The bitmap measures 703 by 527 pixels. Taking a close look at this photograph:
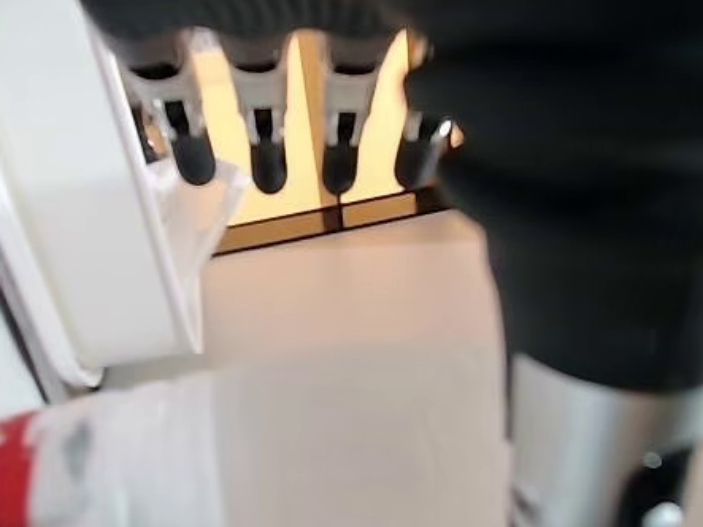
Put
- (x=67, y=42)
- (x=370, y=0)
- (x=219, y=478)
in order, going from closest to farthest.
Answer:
(x=370, y=0) < (x=219, y=478) < (x=67, y=42)

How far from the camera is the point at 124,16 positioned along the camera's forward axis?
8.7 centimetres

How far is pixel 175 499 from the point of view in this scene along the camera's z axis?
71mm

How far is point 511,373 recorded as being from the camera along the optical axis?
0.244ft

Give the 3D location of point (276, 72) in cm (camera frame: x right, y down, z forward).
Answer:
(-2.4, -5.9, 16.5)

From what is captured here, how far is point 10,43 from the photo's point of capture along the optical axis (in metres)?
0.258

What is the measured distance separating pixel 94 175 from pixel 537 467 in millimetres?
287

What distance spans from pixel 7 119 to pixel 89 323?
12.4 cm

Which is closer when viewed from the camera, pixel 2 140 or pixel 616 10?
pixel 616 10

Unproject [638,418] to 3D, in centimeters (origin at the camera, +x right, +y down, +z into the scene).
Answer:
(3.6, 2.0, 6.3)

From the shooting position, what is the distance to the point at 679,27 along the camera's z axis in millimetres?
49

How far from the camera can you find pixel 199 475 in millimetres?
74

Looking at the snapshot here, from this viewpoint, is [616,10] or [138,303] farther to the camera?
[138,303]

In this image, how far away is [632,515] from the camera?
2.72 inches

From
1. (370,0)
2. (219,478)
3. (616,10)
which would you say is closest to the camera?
(616,10)

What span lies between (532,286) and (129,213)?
28.2cm

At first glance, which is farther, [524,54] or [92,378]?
[92,378]

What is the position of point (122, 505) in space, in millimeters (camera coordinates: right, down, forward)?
(-35, 37, 69)

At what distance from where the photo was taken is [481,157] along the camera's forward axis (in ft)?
0.209

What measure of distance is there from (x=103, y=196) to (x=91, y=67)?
0.067 m

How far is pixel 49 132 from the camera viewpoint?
27.4 cm

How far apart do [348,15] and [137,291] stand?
277mm

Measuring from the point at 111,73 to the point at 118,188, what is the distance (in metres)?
0.059
